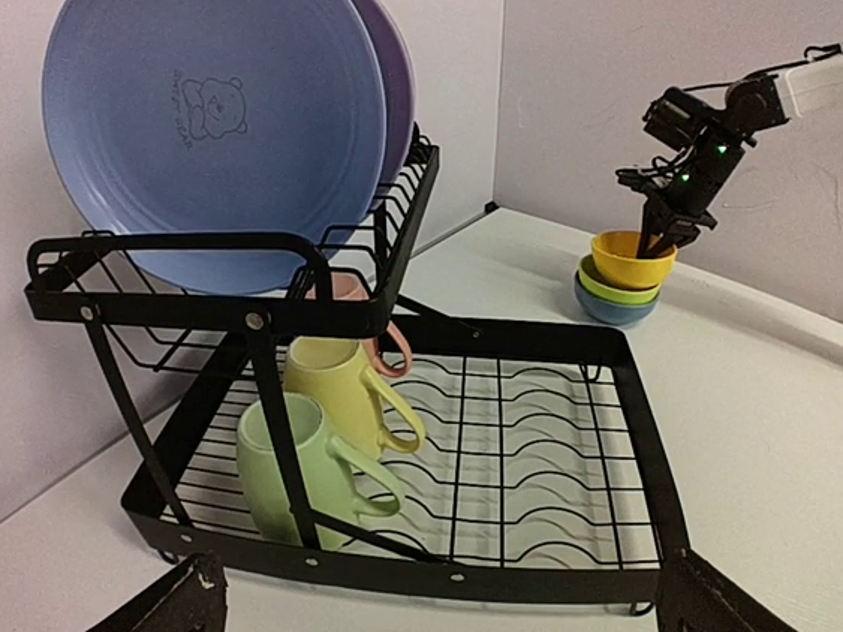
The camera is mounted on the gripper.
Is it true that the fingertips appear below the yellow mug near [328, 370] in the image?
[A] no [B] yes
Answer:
[B] yes
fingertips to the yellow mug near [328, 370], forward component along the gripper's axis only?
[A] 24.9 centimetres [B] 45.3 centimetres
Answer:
[A] 24.9 centimetres
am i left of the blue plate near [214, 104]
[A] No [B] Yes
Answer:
[A] No
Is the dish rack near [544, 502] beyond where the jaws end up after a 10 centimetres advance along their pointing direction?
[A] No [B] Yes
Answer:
[B] Yes
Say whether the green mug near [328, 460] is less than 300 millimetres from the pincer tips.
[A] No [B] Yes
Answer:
[B] Yes
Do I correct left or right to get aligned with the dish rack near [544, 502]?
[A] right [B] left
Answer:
[A] right
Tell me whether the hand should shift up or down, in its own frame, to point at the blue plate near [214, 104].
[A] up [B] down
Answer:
[A] up
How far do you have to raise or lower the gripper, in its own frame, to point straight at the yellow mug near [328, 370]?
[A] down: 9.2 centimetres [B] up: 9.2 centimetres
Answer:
[A] down: 9.2 centimetres
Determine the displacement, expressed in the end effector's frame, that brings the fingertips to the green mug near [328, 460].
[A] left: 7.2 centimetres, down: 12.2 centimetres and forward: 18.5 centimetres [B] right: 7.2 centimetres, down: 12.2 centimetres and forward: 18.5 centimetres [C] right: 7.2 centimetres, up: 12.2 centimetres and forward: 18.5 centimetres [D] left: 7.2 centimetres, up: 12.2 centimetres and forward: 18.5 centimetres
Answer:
[A] left: 7.2 centimetres, down: 12.2 centimetres and forward: 18.5 centimetres
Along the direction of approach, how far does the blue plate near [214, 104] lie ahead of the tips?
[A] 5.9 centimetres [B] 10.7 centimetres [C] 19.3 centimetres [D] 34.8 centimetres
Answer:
[C] 19.3 centimetres
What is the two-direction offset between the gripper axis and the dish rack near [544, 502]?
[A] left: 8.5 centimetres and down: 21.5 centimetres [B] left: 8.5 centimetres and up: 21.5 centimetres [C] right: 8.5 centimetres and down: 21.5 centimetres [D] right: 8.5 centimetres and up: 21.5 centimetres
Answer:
[C] right: 8.5 centimetres and down: 21.5 centimetres
